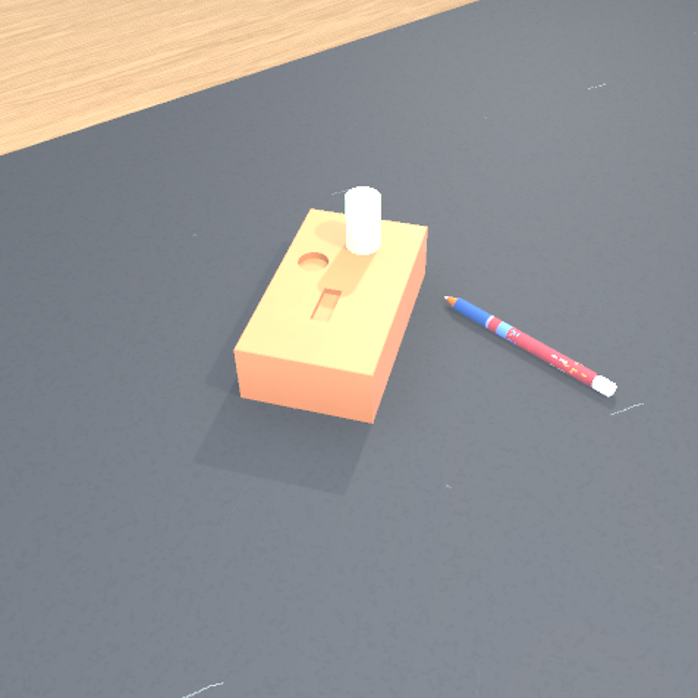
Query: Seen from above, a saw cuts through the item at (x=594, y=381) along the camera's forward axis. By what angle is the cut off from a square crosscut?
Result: about 43 degrees
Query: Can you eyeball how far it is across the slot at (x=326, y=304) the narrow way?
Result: about 1.1 centimetres
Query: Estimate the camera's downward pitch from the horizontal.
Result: about 44 degrees
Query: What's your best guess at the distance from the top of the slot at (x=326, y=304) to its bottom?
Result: about 0.4 centimetres
